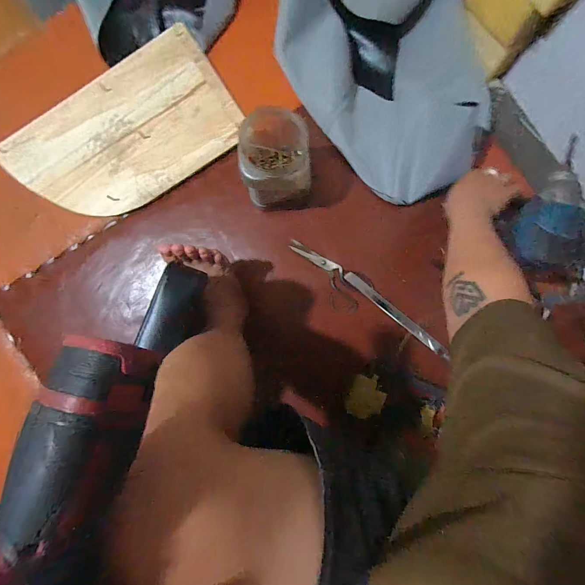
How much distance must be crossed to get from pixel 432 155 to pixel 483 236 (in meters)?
0.238

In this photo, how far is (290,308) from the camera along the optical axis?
643mm

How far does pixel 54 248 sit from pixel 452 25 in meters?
0.956

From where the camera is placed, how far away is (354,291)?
0.631 m

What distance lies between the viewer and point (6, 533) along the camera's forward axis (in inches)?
5.19

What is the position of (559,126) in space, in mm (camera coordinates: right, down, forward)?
(510, -317, 575)

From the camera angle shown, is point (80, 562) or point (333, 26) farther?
point (333, 26)

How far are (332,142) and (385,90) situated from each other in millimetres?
163

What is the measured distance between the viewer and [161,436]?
0.215 meters

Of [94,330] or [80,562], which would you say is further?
[94,330]

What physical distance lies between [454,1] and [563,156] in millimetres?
362

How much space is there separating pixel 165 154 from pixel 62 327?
43.9cm

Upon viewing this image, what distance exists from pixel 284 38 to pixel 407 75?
0.869ft

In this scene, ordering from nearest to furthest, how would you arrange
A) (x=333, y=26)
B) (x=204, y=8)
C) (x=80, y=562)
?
(x=80, y=562) → (x=333, y=26) → (x=204, y=8)

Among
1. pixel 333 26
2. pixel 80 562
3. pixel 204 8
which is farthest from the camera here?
pixel 204 8

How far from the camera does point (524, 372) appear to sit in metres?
0.229

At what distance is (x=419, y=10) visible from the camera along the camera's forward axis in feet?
1.925

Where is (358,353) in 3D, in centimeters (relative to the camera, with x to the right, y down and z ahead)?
(13.9, 13.0, 62.6)

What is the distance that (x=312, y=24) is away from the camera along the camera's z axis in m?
0.543

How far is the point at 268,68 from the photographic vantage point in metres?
0.640

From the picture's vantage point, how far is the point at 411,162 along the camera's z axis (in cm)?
59.5

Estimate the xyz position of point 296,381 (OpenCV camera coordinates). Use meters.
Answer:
(0.009, 0.189, 0.623)
